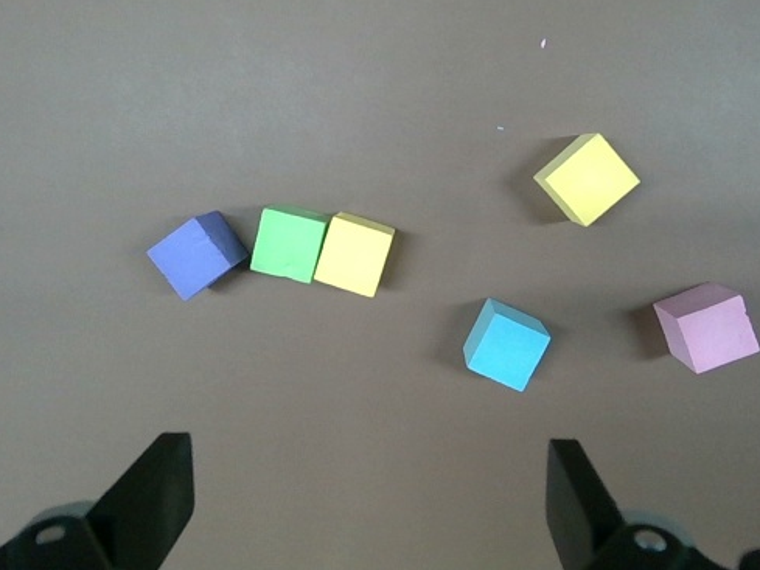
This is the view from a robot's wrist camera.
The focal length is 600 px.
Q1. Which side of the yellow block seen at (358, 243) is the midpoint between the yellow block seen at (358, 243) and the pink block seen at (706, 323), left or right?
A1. right

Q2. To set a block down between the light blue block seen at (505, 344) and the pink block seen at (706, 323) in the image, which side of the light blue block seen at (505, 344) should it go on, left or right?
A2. right

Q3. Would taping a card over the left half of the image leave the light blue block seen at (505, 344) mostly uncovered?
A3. yes

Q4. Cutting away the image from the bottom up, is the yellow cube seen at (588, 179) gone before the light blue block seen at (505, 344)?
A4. no

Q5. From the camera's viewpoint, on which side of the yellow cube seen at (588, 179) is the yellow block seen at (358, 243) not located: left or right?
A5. right

